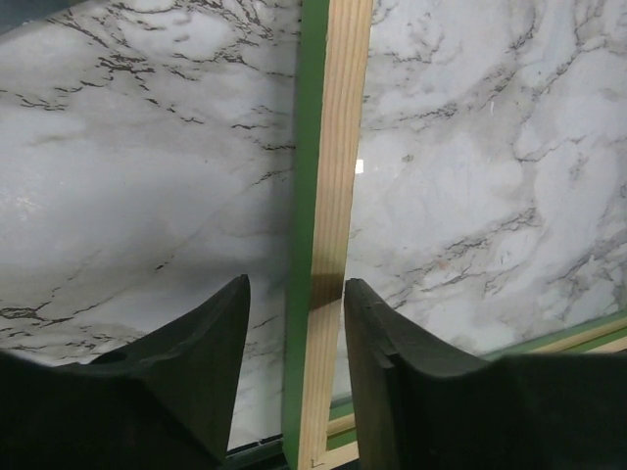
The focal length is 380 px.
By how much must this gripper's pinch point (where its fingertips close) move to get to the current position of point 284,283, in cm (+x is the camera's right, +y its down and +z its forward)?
(-0.8, 0.1, 2.3)

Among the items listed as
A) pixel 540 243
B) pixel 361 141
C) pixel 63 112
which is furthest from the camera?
pixel 540 243

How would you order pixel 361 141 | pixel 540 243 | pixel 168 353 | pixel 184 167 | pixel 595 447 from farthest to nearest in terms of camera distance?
pixel 540 243
pixel 361 141
pixel 184 167
pixel 168 353
pixel 595 447

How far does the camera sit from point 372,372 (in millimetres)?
75

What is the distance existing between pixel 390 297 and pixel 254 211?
0.301ft

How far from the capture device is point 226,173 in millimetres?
143

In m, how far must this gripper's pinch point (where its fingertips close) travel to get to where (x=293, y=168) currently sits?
0.047

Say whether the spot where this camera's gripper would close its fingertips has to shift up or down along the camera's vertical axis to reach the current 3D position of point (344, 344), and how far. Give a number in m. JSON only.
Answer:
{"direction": "down", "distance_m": 0.036}

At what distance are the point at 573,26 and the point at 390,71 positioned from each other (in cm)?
10.6

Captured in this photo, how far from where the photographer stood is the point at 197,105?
13.0 cm

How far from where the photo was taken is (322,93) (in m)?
0.123

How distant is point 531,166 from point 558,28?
0.067 m

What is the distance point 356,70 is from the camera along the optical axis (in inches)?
4.94

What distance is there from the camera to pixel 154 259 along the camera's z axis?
14.4 cm

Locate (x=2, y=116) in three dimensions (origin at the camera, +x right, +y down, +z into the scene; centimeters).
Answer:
(-9.1, -3.6, 11.0)

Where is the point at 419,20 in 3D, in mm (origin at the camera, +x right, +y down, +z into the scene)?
(41, -87, 150)

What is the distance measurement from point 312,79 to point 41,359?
141 millimetres

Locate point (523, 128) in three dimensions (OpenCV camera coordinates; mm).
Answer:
(107, -57, 196)

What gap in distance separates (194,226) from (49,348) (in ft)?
0.228

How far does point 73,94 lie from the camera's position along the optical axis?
0.114 m

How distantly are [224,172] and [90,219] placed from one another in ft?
0.158

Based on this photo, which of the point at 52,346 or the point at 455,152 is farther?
the point at 455,152

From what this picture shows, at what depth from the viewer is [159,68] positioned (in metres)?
0.121

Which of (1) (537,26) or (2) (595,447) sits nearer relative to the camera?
(2) (595,447)

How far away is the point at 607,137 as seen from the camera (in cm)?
22.8

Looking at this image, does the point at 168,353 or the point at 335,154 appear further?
the point at 335,154

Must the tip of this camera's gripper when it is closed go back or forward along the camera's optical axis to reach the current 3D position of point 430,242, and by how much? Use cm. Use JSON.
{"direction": "forward", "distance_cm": 5.1}
